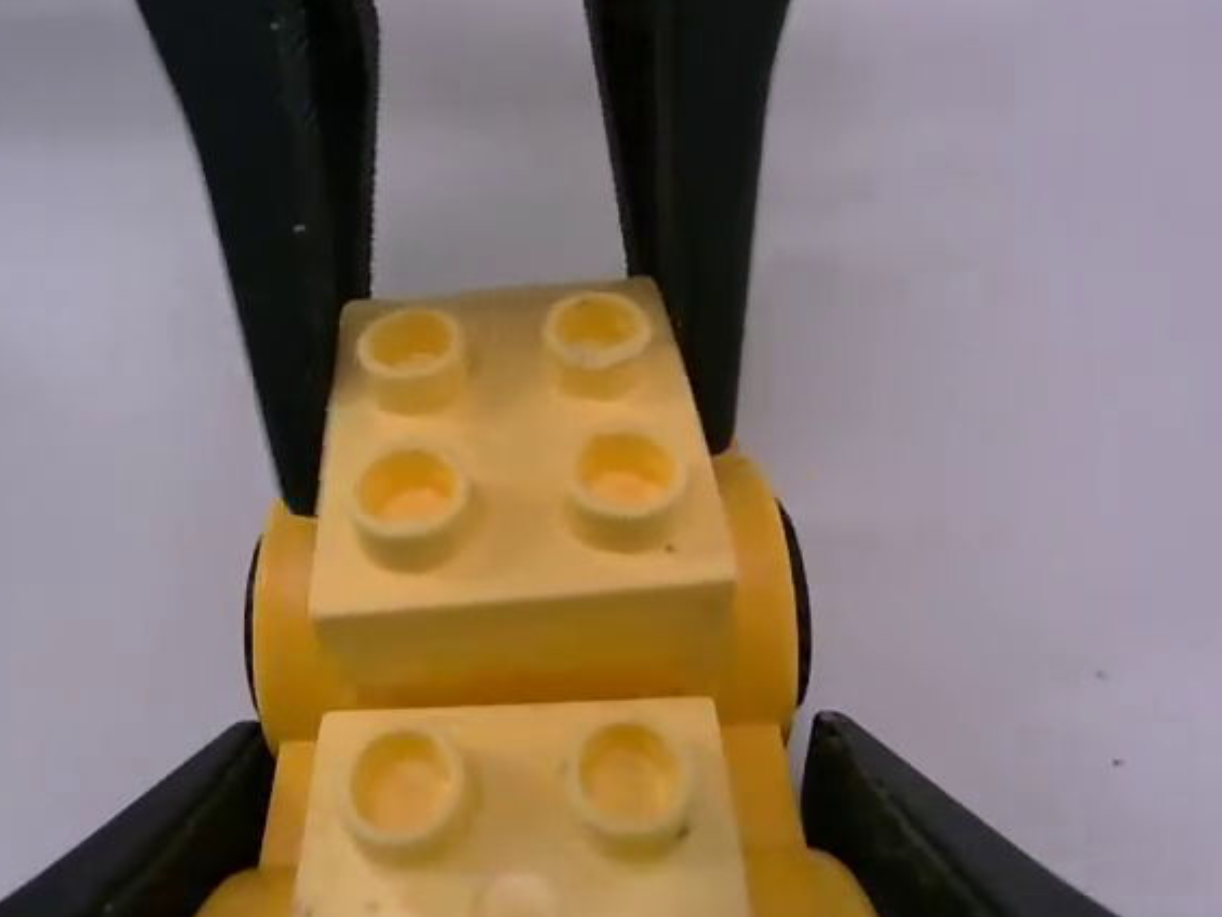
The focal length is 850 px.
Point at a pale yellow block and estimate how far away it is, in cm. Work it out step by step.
Location: (459, 846)
Edges: (306, 831), (736, 831)
Size in pixels = 736 - 306 = 430 px
Physical size ≈ 3.1 cm
Depth = focal length * physical size / size in pixels = 850 * 3.1 / 430 = 6.1 cm
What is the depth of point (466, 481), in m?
0.068
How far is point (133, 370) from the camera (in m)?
0.162
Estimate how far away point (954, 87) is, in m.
0.216
